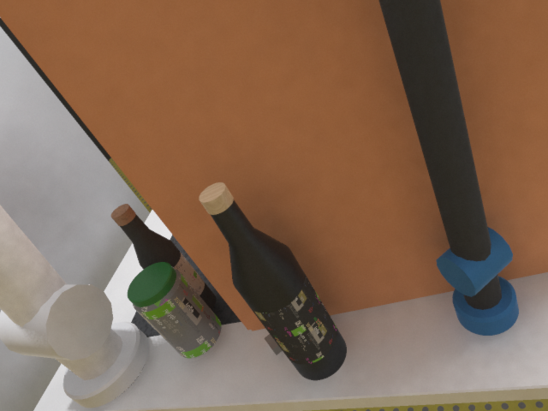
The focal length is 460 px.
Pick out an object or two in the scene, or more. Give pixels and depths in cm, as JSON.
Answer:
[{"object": "jar", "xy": [175, 309], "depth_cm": 66.6}, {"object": "bottle", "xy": [276, 290], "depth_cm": 50.2}]

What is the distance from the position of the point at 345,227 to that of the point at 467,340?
20.6 cm

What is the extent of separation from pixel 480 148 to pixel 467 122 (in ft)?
0.120

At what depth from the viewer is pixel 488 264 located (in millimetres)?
482

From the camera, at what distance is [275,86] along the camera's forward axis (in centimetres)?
45.1

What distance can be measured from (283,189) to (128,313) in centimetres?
51.1

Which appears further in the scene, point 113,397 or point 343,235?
point 113,397

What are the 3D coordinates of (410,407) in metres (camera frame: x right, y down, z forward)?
(0.383, 0.565, 1.260)

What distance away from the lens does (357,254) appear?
58.4 centimetres

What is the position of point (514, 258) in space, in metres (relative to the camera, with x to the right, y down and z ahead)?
(0.303, 0.066, 0.557)

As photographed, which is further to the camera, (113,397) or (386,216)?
(113,397)

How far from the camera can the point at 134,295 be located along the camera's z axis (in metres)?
0.663

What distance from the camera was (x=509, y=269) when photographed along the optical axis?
570mm

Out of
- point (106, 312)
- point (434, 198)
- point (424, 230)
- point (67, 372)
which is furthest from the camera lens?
point (67, 372)

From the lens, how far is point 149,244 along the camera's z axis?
0.708m

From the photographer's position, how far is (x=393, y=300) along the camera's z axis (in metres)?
0.634

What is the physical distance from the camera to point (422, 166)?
0.487 metres

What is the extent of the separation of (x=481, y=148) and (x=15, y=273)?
0.603 metres
